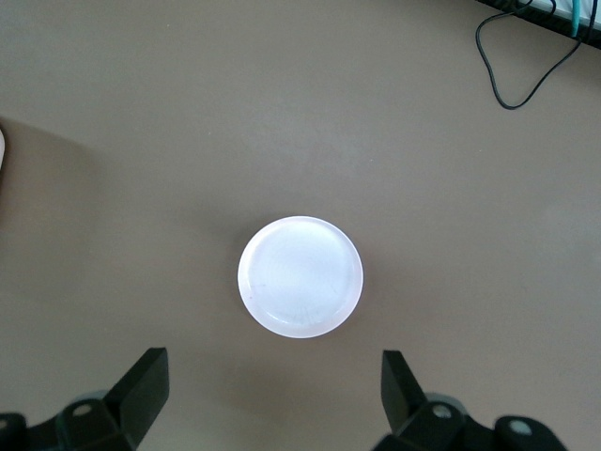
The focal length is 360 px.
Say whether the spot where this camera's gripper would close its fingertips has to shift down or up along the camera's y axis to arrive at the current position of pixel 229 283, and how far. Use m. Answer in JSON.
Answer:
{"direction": "down", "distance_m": 0.027}

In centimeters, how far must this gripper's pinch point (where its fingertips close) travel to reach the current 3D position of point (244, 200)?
40.3

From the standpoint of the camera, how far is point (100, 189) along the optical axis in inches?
21.59

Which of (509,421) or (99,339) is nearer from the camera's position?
(509,421)

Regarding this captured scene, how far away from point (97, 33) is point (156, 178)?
22.3 centimetres

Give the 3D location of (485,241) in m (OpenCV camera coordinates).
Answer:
(0.275, 0.021, 0.547)

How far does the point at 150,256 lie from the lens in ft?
1.83

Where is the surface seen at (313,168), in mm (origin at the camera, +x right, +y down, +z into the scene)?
(15, -86, 539)

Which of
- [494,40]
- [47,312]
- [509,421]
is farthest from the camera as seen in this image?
[47,312]

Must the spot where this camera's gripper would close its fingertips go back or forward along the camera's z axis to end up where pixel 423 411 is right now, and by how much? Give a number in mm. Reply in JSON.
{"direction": "back", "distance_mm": 57}

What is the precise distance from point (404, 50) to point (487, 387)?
1.749ft

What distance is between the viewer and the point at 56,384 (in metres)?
0.58

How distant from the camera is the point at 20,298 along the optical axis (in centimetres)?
57.0

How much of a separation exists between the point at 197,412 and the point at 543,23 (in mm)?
788

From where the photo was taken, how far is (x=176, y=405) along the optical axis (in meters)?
0.58

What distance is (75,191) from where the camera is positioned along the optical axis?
549 millimetres

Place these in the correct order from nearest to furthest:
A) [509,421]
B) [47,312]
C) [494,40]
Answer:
1. [509,421]
2. [494,40]
3. [47,312]

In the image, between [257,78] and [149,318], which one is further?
[149,318]

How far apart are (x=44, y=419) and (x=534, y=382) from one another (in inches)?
31.30

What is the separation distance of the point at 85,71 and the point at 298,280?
440 mm

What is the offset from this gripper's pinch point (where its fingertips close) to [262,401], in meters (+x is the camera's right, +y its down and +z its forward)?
(-0.054, 0.221, 0.418)

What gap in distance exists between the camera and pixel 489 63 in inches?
20.39

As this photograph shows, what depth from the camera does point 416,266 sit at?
0.55m

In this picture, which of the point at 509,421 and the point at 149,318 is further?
the point at 149,318

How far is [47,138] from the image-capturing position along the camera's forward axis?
1.775 feet

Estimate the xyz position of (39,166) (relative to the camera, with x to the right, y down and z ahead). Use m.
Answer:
(-0.399, -0.091, 0.546)

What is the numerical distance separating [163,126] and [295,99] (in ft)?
0.65
